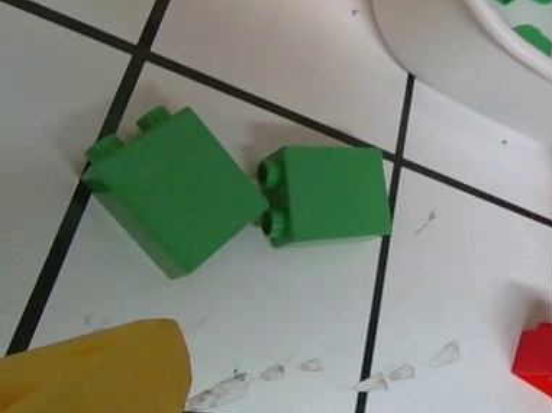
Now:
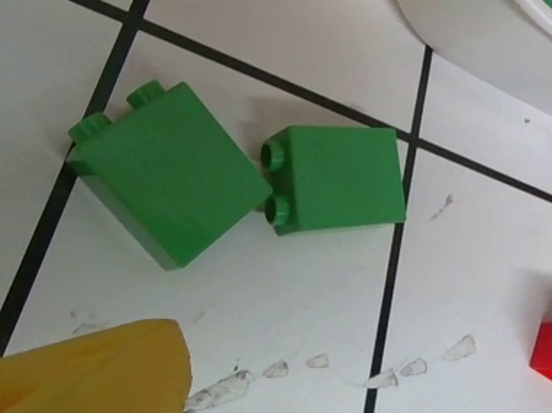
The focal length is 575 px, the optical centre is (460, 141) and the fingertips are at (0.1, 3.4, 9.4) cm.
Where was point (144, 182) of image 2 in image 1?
[153, 197]
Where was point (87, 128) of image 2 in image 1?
[101, 149]
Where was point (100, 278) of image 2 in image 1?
[111, 287]
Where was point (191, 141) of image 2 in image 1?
[196, 160]
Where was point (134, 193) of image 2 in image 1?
[143, 207]
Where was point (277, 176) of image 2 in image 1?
[273, 192]
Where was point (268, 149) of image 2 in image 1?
[265, 168]
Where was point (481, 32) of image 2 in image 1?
[458, 60]
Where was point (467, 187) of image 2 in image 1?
[449, 204]
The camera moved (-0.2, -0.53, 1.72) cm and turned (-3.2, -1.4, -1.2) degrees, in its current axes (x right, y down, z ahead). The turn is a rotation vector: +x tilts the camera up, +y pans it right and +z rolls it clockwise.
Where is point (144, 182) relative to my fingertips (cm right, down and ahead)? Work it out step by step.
Match in image 1: (153, 197)
Lens distortion: small
Corrected for the turn = (153, 197) rotated by (3.2, 1.4, 1.2) degrees = (171, 158)
Disparity in x = 171 - 144 = 27 px
Pixels from centre = 171 - 460 = -289 px
Depth = (focal length · move right - pixels from centre · move ahead) / disparity = (575 · (-0.2) - (-289) · 1.72) / 27 = (-115 - (-497.08)) / 27 = 382.08 / 27 = 14.2 cm
Right of the camera = (x - centre x) · depth / focal length = (144 - 460) · 14.2 / 575 = -7.8 cm
Down from the camera = (y - centre y) · depth / focal length = (182 - 141) · 14.2 / 575 = 1.0 cm
From the fingertips = (right, down, depth) - fingertips = (-7.8, 1.0, 14.2) - (0.1, 3.4, 9.4) = (-7.9, -2.4, 4.8) cm
If I closed now, would that point be between the fingertips? no
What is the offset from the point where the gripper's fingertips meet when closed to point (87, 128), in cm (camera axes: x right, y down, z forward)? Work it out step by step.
Match in image 1: (101, 149)
Lens distortion: small
Corrected for the turn = (101, 149) rotated by (3.2, 1.4, 1.2) degrees = (120, 110)
Disparity in x = 120 - 87 = 33 px
Pixels from centre = 120 - 460 = -340 px
Depth = (focal length · move right - pixels from centre · move ahead) / disparity = (575 · (-0.2) - (-340) · 1.72) / 33 = (-115 - (-584.8)) / 33 = 469.8 / 33 = 14.2 cm
Right of the camera = (x - centre x) · depth / focal length = (87 - 460) · 14.2 / 575 = -9.2 cm
Down from the camera = (y - centre y) · depth / focal length = (128 - 141) · 14.2 / 575 = -0.3 cm
From the fingertips = (right, down, depth) - fingertips = (-9.2, -0.3, 14.2) - (0.1, 3.4, 9.4) = (-9.3, -3.7, 4.8) cm
If I closed now, would that point be between the fingertips? no
